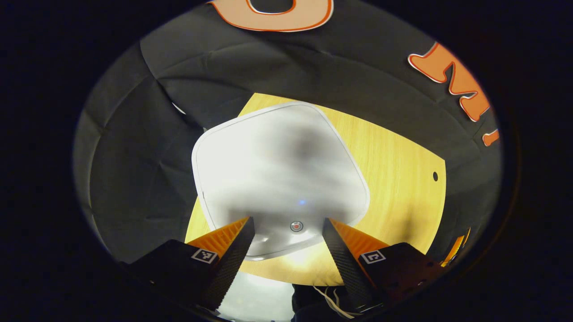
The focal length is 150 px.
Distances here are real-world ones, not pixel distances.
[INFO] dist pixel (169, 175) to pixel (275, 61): 750 mm
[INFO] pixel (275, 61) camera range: 343 mm
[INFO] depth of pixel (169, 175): 560 mm
